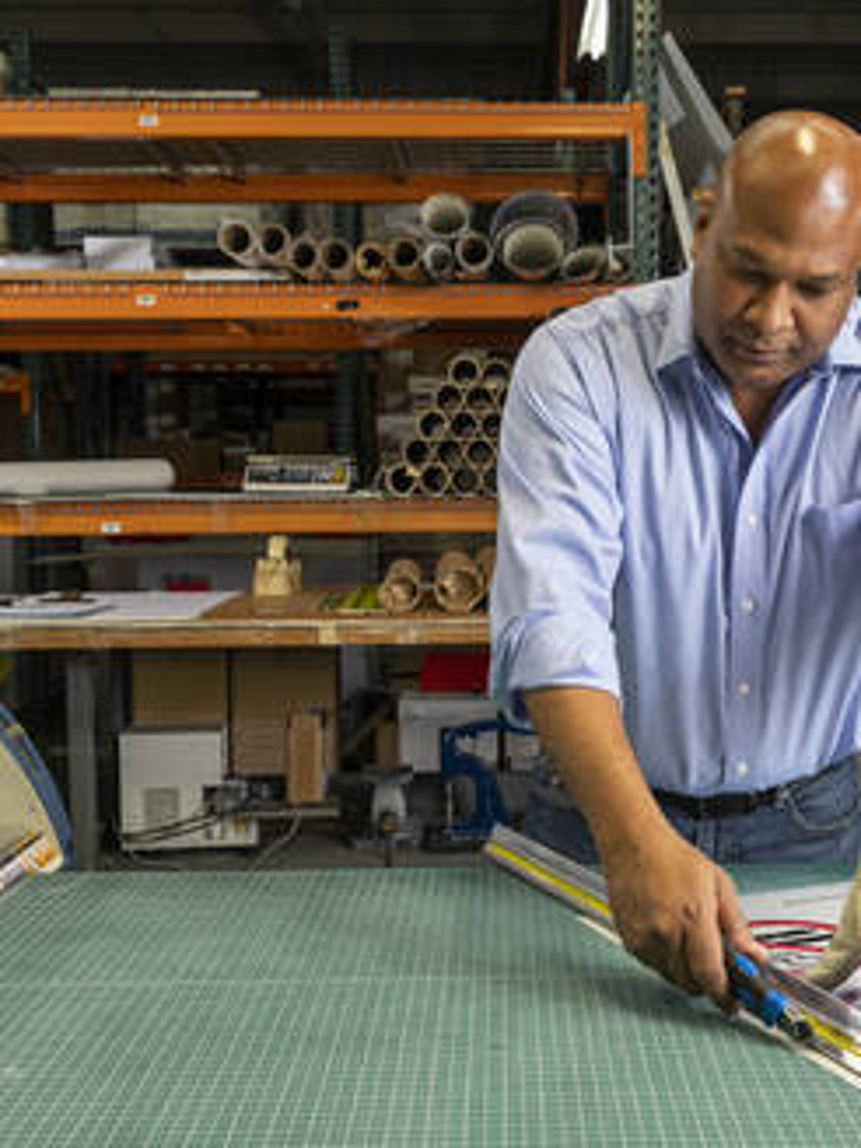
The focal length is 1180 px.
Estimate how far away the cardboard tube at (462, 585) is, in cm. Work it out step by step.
Opposite edges: (458, 549), (458, 613)
Real span ≈ 20.3 cm
Apparent span = 613 - 549 = 64 px
Distance = focal length · real span / apparent span = 1180 · 20.3 / 64 = 374.3 cm
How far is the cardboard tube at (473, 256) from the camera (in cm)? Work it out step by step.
Opposite edges: (473, 231), (473, 281)
Real span ≈ 15.2 cm
Apparent span = 281 - 231 = 50 px
Distance = focal length · real span / apparent span = 1180 · 15.2 / 50 = 358.7 cm
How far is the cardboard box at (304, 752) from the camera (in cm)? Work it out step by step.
Opposite edges: (308, 710), (308, 806)
Real span ≈ 34.3 cm
Apparent span = 806 - 710 = 96 px
Distance = focal length · real span / apparent span = 1180 · 34.3 / 96 = 421.6 cm
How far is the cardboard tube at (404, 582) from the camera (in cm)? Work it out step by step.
Opposite edges: (401, 557), (401, 613)
Real span ≈ 17.7 cm
Apparent span = 613 - 557 = 56 px
Distance = focal length · real span / apparent span = 1180 · 17.7 / 56 = 373.0 cm
